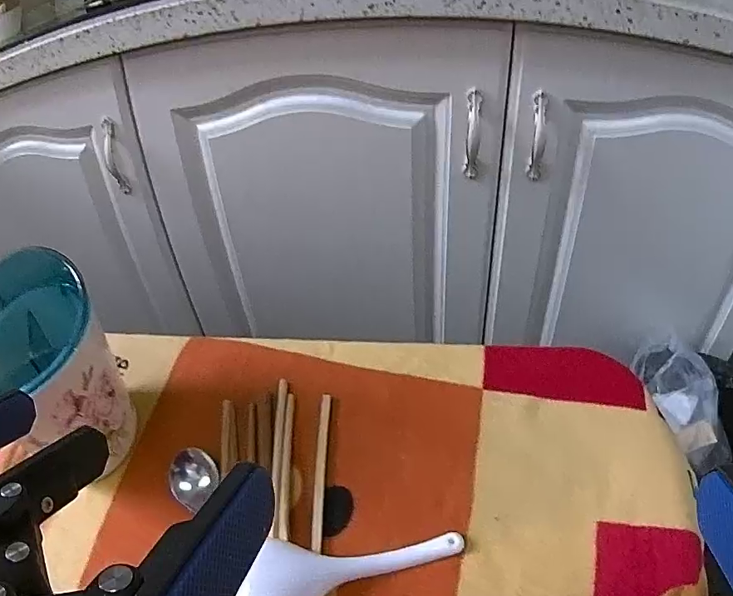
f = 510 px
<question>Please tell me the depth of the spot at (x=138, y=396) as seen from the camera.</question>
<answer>40 cm</answer>
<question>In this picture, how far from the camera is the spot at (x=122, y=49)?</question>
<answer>48 cm</answer>
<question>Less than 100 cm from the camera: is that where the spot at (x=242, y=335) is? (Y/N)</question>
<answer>Y</answer>
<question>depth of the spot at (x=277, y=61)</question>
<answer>50 cm</answer>
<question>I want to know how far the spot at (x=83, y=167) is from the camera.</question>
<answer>61 cm</answer>
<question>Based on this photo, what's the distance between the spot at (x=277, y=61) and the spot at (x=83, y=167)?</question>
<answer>32 cm</answer>
